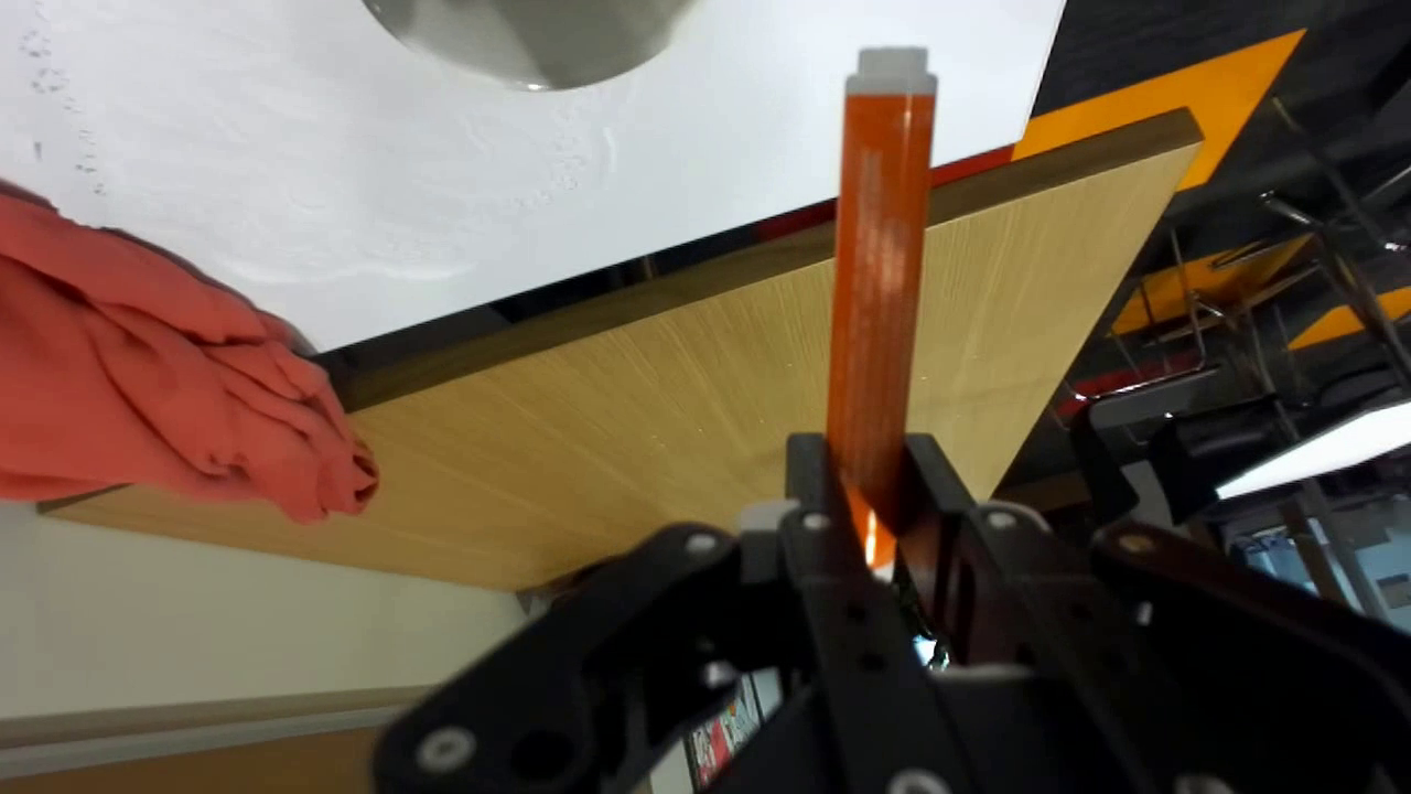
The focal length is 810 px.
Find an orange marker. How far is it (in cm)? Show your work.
Position in the image: (889, 111)
Edges: (834, 303), (916, 310)
Apparent span = sqrt((916 - 834)**2 + (310 - 303)**2) = 82 px
Actual span ~ 1.5 cm
Distance from the camera = focal length * actual span / apparent span = 810 * 1.5 / 82 = 14.8 cm
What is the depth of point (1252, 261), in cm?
308.3
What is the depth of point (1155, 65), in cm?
180.9
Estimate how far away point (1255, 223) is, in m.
2.721
